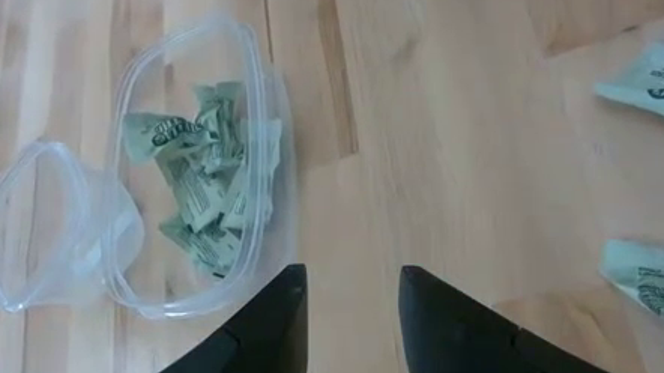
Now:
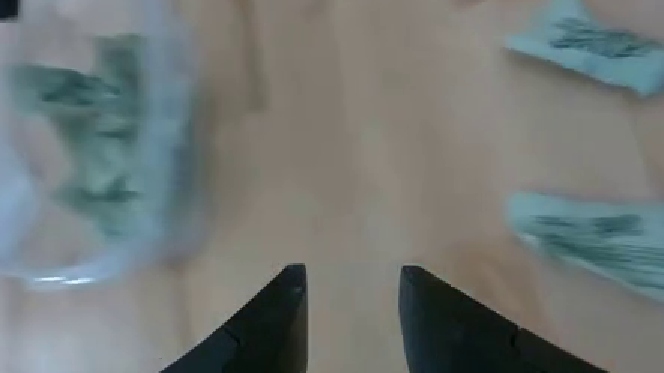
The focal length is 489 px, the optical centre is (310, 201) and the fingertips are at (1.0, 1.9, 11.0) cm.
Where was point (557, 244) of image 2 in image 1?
[658, 296]
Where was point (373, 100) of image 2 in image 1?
[464, 148]
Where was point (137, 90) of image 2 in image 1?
[234, 135]
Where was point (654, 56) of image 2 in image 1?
out of view
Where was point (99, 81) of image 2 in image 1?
[200, 127]
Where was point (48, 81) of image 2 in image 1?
[155, 126]
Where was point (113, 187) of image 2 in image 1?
[212, 223]
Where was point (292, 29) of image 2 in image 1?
[381, 77]
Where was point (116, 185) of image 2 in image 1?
[215, 222]
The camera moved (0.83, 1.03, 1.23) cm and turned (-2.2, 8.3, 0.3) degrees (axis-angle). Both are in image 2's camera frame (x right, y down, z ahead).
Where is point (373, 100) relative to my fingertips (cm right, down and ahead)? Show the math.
Match in image 1: (464, 148)
Lens distortion: small
Corrected for the turn = (464, 148) rotated by (2.2, -8.3, -0.3) degrees = (389, 130)
Parallax in y = 130 − 100 = 30 px
Pixels from centre = 130 − 201 = -71 px
Depth = (focal length × move down − pixels from centre × move ahead) / parallax = (489 × 1.03 − (-71) × 1.23) / 30 = (503.67 − (-87.33)) / 30 = 591 / 30 = 19.7 cm
Right of the camera = (x − centre x) × depth / focal length = (373 − 310) × 19.7 / 489 = 2.5 cm
Down from the camera = (y − centre y) × depth / focal length = (100 − 201) × 19.7 / 489 = -4.1 cm
From the fingertips = (right, down, depth) − fingertips = (2.5, -4.1, 19.7) − (1.0, 1.9, 11.0) = (1.5, -6.0, 8.7) cm
Between the fingers? no
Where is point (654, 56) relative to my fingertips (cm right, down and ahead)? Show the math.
Match in image 1: out of view, so can't triangulate
Depth ≈ 15.3 cm
Right of the camera ≈ 10.9 cm
Down from the camera ≈ -4.6 cm
From the fingertips = (right, down, depth) − fingertips = (10.9, -4.6, 15.3) − (1.0, 1.9, 11.0) = (9.9, -6.5, 4.3) cm
Between the fingers? no
